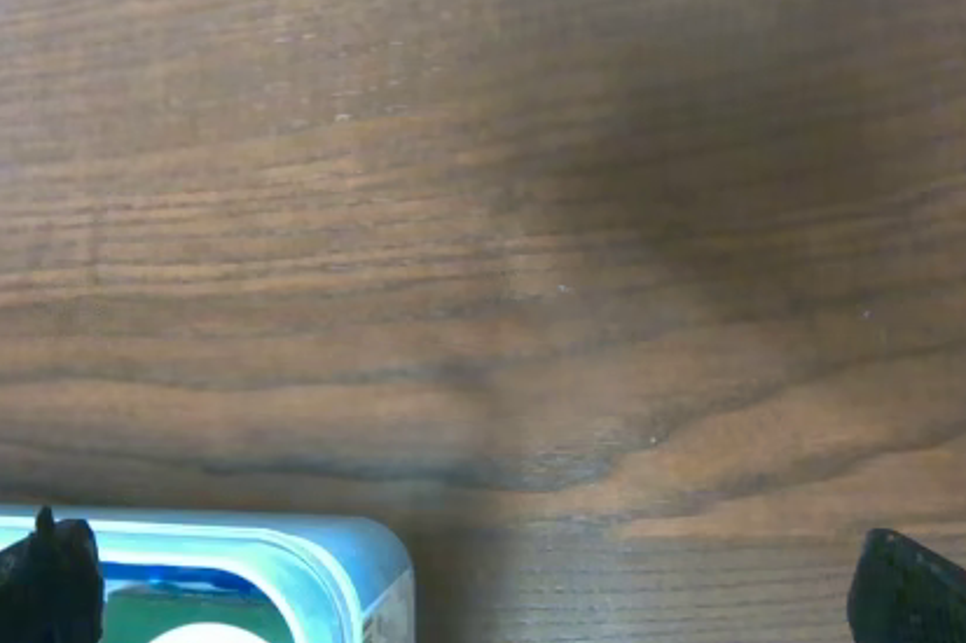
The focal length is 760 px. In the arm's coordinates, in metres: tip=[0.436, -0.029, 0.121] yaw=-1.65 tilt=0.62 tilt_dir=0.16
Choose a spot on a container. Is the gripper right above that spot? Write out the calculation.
Container: at (197, 627)
Spot straight below the gripper: (551, 505)
Offset right in the picture ~ -0.076 m
Offset up in the picture ~ -0.024 m
Picture right, in the arm's axes = (cos(yaw), sin(yaw)) = (cos(-1.65), sin(-1.65)) = (-0.079, -0.997)
Picture up, in the arm's axes = (-sin(yaw), cos(yaw)) = (0.997, -0.079)
Move = offset right * picture right + offset up * picture up = -0.076 * (-0.079, -0.997) + (-0.024) * (0.997, -0.079) = (-0.018, 0.078) m
Goal = tip + move = (0.436, -0.029) + (-0.018, 0.078) = (0.418, 0.049) m
Length of the move = sqrt((-0.018)**2 + 0.078**2) = 0.080 m
Lined up (within 0.02 m)? 0.080 >= 0.02, so no
